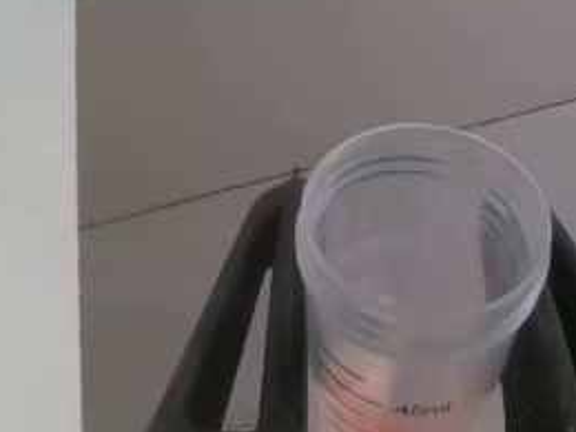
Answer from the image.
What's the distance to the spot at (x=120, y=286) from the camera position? Somewhere near 126.7 cm.
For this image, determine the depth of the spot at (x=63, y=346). Close to 39.1 cm.
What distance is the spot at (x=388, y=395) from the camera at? 10.4 cm or so.
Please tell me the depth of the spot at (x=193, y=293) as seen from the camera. 120.9 cm or so.
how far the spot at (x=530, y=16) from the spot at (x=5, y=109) Roughly 90.9 cm.
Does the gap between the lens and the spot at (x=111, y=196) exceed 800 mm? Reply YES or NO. YES
